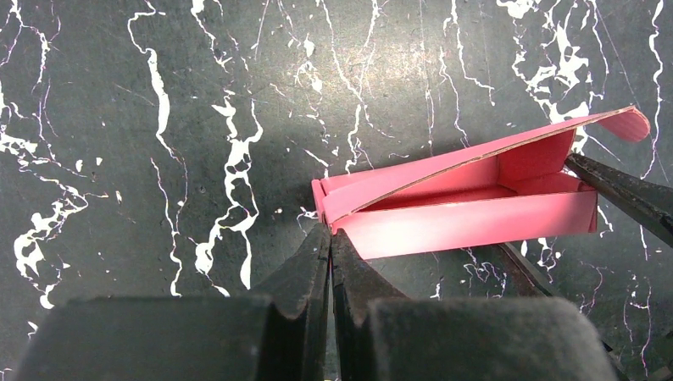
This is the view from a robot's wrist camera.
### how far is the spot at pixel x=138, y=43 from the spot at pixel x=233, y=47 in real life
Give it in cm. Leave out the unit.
5.3

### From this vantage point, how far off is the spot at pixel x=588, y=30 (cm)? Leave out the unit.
23.2

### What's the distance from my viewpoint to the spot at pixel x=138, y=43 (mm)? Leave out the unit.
208

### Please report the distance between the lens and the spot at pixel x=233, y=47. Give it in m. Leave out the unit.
0.214

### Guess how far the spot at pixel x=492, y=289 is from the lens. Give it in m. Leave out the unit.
0.260

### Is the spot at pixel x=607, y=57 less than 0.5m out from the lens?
Yes.

